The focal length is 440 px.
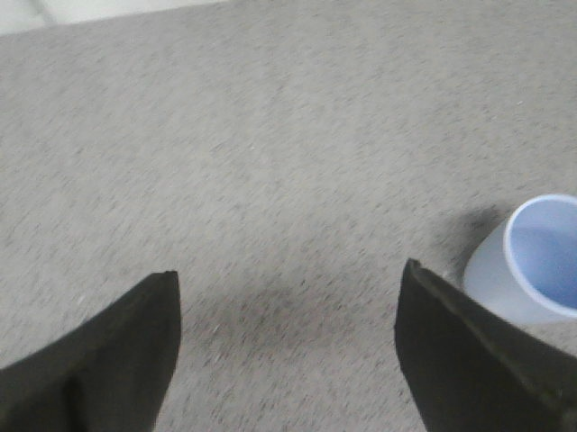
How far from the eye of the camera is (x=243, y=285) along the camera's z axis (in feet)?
1.198

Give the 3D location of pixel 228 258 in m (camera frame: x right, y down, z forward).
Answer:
(-0.051, 0.053, 0.374)

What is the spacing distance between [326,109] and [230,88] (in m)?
0.100

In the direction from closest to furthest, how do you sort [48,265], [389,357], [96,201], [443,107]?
[389,357], [48,265], [96,201], [443,107]

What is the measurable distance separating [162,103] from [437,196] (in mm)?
277

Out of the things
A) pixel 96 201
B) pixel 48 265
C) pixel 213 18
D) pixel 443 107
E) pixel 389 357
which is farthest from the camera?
pixel 213 18

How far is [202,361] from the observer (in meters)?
0.340

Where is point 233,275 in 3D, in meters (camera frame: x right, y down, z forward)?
(-0.046, 0.067, 0.368)

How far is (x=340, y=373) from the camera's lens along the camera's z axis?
0.340 meters

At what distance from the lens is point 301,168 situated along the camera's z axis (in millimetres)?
411

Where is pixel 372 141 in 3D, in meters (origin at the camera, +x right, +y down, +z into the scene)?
(0.080, -0.052, 0.426)

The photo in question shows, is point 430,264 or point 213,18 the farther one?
point 213,18

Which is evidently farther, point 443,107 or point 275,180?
point 443,107

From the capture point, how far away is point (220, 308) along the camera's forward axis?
35.7cm

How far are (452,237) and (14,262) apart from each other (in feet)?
1.212

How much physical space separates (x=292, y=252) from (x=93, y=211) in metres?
0.178

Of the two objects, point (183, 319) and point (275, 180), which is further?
point (275, 180)

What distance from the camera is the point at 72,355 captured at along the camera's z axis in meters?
0.073

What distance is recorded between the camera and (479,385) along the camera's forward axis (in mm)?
78

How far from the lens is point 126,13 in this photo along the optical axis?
480 mm

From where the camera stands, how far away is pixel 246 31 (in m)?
0.477

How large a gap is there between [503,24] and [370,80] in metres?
0.173

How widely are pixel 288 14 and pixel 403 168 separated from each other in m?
0.218
